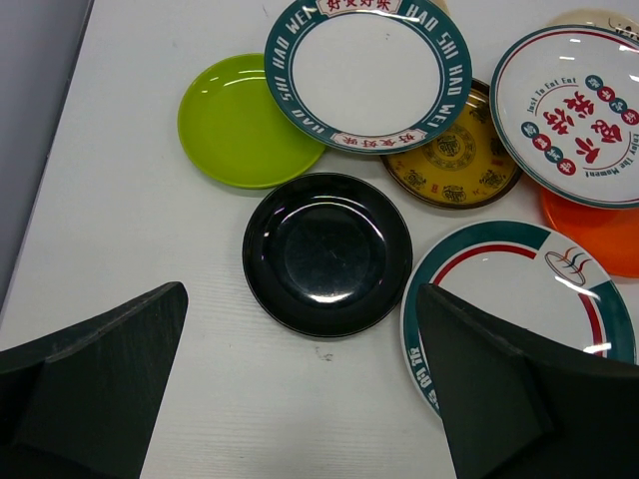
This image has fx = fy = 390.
Input: In terms of horizontal position, is the orange plate located at (606, 234) to the right of the gripper? Format: JSON
Output: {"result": true}
Input: In image coordinates, must the lime-green plate located at (236, 135) move up or down to reach the orange plate located at (606, 234)? Format: JSON
Output: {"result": "down"}
Input: Along the camera's axes, how far is it from the teal-rimmed white plate located at (371, 75) to the lime-green plate located at (236, 135) in each of left/right, up/down and forward/back? Answer in inches. Positive means right and down and forward. Format: JSON
Output: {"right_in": -5.3, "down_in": 2.3, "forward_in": 0.1}
